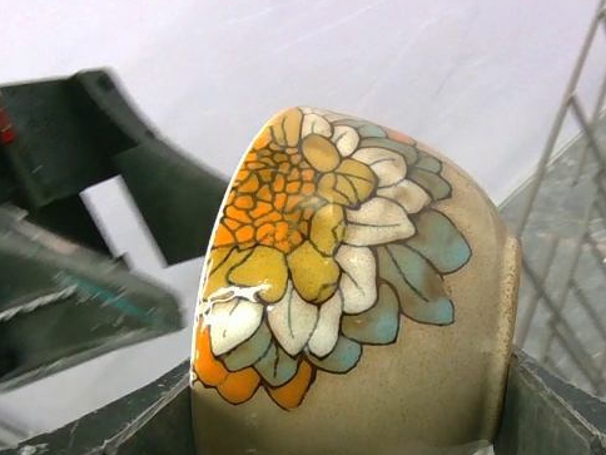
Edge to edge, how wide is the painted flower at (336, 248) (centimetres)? 5.0 centimetres
